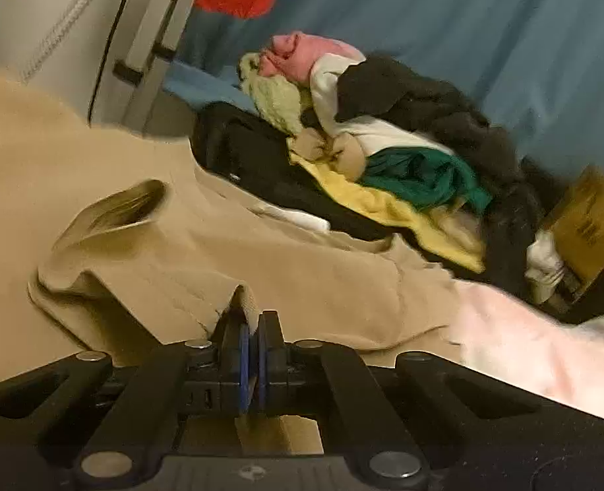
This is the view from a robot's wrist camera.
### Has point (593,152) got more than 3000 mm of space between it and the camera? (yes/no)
no

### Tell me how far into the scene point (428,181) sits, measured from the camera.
92.8 cm

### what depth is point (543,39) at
121.4 cm

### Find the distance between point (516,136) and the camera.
136.5 cm

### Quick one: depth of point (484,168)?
98.4 cm

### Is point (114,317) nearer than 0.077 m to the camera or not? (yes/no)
no

